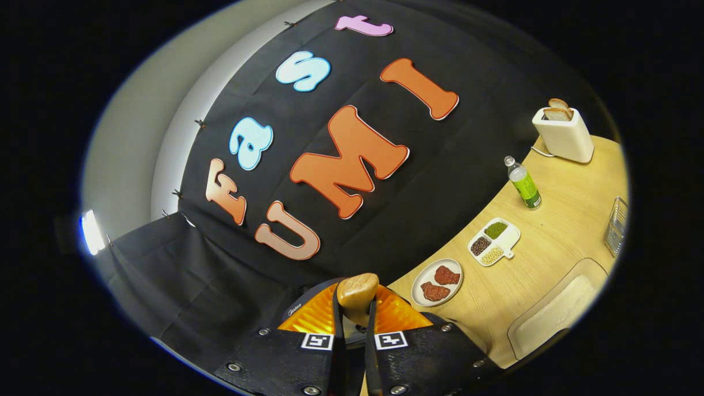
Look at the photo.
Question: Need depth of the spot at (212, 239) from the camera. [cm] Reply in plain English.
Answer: Along the camera's viewing axis, the spot at (212, 239) is 86.4 centimetres out.

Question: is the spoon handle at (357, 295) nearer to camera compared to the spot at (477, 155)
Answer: Yes

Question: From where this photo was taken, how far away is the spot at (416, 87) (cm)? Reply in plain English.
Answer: The camera is separated from the spot at (416, 87) by 53.3 centimetres.

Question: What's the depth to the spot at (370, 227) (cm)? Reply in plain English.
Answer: The distance from the camera to the spot at (370, 227) is 72.7 centimetres.

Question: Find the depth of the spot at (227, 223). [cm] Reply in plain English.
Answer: The distance between the camera and the spot at (227, 223) comes out to 83.8 centimetres.

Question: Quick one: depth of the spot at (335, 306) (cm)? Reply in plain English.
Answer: The estimated depth of the spot at (335, 306) from the camera is 9.4 centimetres.

